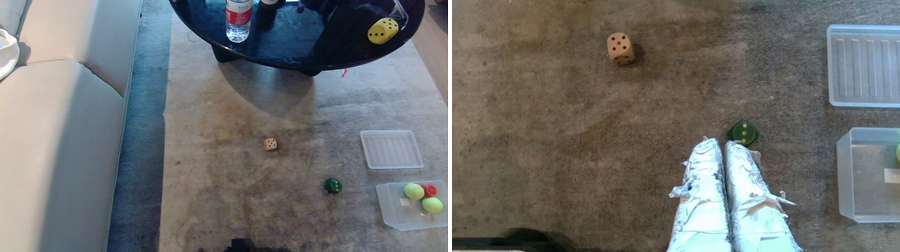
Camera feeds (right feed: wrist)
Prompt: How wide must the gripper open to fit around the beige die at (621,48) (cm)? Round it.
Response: 5cm

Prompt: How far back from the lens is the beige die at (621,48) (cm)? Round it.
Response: 63cm

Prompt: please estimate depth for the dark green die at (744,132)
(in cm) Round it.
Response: 60cm

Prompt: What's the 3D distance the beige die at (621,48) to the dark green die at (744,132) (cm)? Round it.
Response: 31cm

